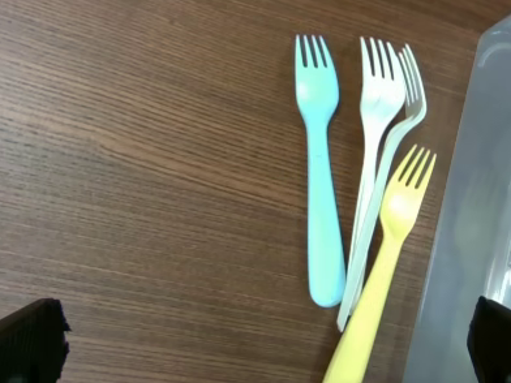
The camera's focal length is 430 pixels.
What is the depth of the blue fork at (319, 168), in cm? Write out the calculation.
Actual span ≈ 15.8 cm
Opposite edges: (315, 36), (325, 307)
Apparent span = √((325 − 315)² + (307 − 36)²) = 271 px
Depth = focal length × actual span / apparent span = 430 × 15.8 / 271 = 25.1 cm
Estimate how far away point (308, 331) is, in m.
0.241
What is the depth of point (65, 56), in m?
0.224
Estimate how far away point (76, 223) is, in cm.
21.8
